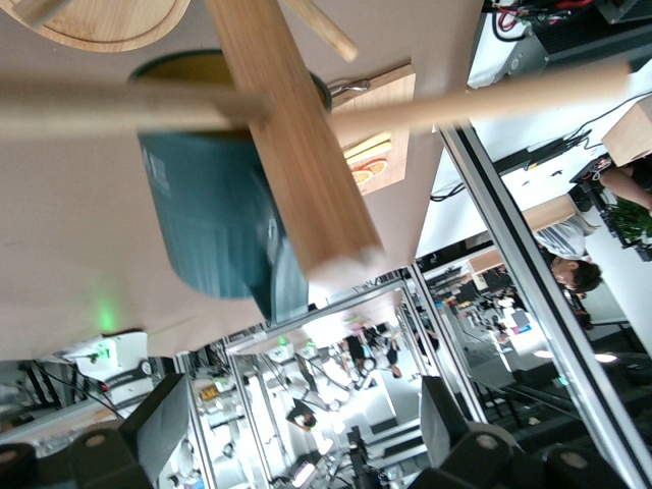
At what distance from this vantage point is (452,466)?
9.3 cm

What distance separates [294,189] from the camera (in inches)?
4.30

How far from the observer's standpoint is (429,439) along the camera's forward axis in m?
0.134

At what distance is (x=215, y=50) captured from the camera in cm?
14.6

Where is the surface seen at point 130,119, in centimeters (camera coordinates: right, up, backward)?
(-4.0, 2.6, -8.0)

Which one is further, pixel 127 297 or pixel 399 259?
pixel 399 259

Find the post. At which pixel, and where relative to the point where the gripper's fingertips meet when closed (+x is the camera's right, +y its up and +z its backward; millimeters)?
[295, 144], offset (1, 92, 52)

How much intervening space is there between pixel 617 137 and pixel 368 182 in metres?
0.780

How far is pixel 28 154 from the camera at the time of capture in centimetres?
41.2

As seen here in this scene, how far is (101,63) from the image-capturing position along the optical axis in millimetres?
347

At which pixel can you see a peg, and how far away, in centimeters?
(111,107), 7.5 centimeters

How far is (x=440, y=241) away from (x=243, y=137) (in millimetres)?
1594

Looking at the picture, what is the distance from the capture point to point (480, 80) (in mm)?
619

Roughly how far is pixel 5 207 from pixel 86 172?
0.109 meters

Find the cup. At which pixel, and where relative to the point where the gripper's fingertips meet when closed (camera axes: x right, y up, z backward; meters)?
(209, 215), offset (-0.032, 0.074, 0.026)

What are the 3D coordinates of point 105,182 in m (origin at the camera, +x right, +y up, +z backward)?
(-0.285, 0.084, -0.499)

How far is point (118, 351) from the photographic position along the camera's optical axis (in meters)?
1.115

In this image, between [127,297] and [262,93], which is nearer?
[262,93]

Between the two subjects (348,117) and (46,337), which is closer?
(348,117)

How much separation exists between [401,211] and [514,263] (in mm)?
515
